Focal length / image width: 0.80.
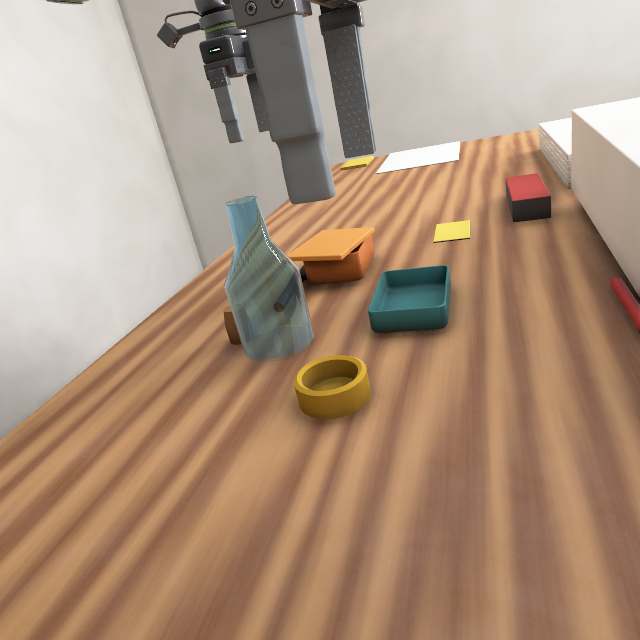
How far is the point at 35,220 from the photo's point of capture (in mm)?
2276

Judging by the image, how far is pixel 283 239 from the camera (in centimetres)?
108.2

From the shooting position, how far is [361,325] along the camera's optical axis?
25.11 inches

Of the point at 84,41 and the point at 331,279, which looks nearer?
the point at 331,279

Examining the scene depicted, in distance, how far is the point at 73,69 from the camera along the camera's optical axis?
8.399 ft

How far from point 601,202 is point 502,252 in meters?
0.14

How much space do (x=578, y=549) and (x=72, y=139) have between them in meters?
2.79

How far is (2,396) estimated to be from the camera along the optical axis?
6.765ft

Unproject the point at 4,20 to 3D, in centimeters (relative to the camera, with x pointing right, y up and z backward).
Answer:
(-134.8, 127.9, -219.8)

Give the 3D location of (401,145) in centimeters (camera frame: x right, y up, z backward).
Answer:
(45.9, 98.4, -290.0)

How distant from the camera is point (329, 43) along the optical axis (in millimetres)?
312

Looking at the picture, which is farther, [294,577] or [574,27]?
[574,27]

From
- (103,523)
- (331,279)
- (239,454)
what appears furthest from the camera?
(331,279)

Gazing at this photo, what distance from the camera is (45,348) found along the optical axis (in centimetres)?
227.8

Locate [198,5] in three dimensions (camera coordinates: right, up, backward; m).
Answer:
(-0.163, 0.423, -0.692)

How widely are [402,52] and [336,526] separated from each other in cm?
282.6

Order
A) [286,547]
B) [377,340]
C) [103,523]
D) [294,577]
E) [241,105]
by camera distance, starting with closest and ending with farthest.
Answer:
[294,577], [286,547], [103,523], [377,340], [241,105]

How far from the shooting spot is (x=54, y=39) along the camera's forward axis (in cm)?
245.6

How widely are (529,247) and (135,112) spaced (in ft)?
9.39

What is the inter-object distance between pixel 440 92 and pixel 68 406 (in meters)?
2.67

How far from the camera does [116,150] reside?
2822 millimetres

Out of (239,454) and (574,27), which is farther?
(574,27)

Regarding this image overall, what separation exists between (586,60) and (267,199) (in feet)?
6.10
